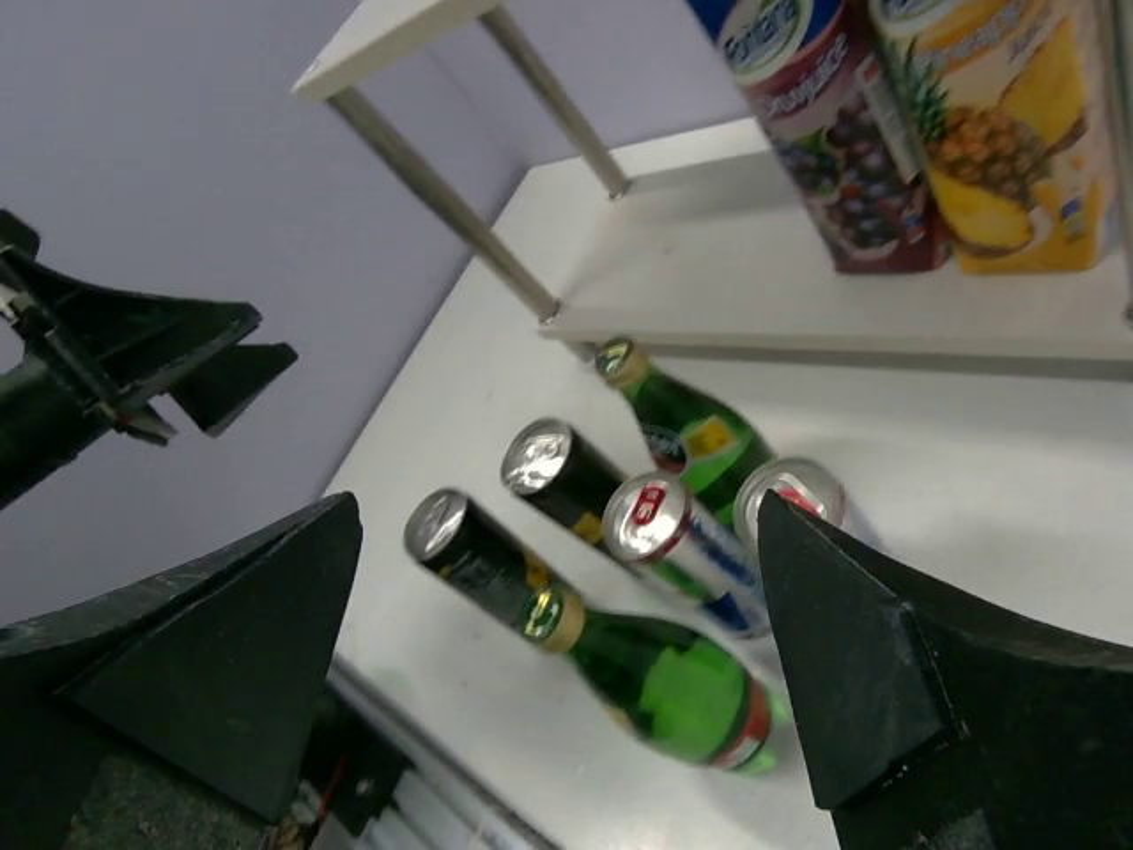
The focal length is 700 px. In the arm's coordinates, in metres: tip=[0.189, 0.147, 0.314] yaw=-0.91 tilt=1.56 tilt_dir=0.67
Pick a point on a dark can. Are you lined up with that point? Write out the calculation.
Dark can: pixel (553, 468)
Spot straight below the gripper: (944, 774)
Gap right in the picture ≈ -0.138 m
Gap up in the picture ≈ 0.161 m
Picture right, in the arm's axes = (cos(yaw), sin(yaw)) = (cos(-0.91), sin(-0.91)) = (0.614, -0.790)
Picture up, in the arm's axes = (-sin(yaw), cos(yaw)) = (0.790, 0.614)
Move = gap right × picture right + gap up × picture up = -0.138 × (0.614, -0.790) + 0.161 × (0.790, 0.614) = (0.042, 0.208) m
New position = tip + move = (0.189, 0.147) + (0.042, 0.208) = (0.231, 0.355) m
Distance to move = √(0.042² + 0.208²) = 0.212 m
Lined up (within 0.02 m)? 0.212 ≥ 0.02, so no
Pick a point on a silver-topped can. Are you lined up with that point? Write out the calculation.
Silver-topped can: pixel (659, 530)
Spot straight below the gripper: (944, 774)
Gap right in the picture ≈ -0.076 m
Gap up in the picture ≈ 0.104 m
Picture right, in the arm's axes = (cos(yaw), sin(yaw)) = (cos(-0.91), sin(-0.91)) = (0.614, -0.790)
Picture up, in the arm's axes = (-sin(yaw), cos(yaw)) = (0.790, 0.614)
Move = gap right × picture right + gap up × picture up = -0.076 × (0.614, -0.790) + 0.104 × (0.790, 0.614) = (0.035, 0.124) m
New position = tip + move = (0.189, 0.147) + (0.035, 0.124) = (0.224, 0.271) m
Distance to move = √(0.035² + 0.124²) = 0.129 m
Lined up (within 0.02 m)? 0.129 ≥ 0.02, so no
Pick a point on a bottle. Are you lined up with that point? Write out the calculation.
Bottle: pixel (698, 438)
Spot straight below the gripper: (944, 774)
Gap right in the picture ≈ -0.058 m
Gap up in the picture ≈ 0.168 m
Picture right, in the arm's axes = (cos(yaw), sin(yaw)) = (cos(-0.91), sin(-0.91)) = (0.614, -0.790)
Picture up, in the arm's axes = (-sin(yaw), cos(yaw)) = (0.790, 0.614)
Move = gap right × picture right + gap up × picture up = -0.058 × (0.614, -0.790) + 0.168 × (0.790, 0.614) = (0.097, 0.149) m
New position = tip + move = (0.189, 0.147) + (0.097, 0.149) = (0.286, 0.296) m
Distance to move = √(0.097² + 0.149²) = 0.178 m
Lined up (within 0.02 m)? 0.178 ≥ 0.02, so no
